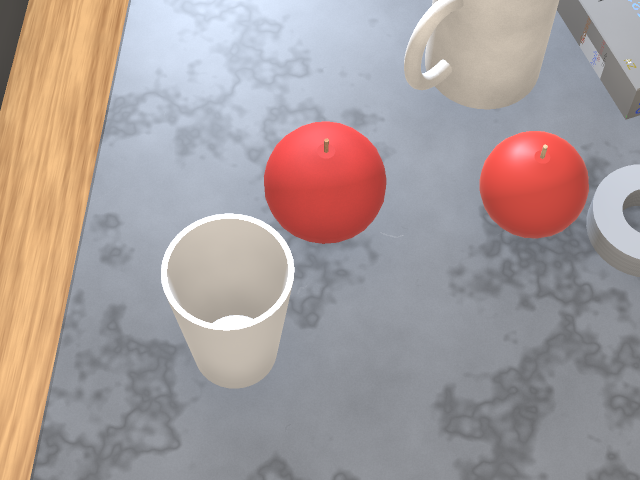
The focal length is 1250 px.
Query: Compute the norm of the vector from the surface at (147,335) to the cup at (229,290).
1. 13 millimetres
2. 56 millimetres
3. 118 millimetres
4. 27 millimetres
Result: 2
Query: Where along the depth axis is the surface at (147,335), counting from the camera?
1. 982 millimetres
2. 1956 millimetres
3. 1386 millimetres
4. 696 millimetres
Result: 4
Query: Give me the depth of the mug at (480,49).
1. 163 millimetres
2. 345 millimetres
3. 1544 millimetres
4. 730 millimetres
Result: 4
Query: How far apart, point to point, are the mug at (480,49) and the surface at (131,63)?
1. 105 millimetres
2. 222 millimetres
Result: 2
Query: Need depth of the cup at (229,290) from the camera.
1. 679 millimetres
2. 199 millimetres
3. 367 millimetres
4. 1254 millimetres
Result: 1
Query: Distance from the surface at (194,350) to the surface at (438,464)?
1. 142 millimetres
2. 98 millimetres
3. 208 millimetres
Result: 1
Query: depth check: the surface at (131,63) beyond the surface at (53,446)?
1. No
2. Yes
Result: 2
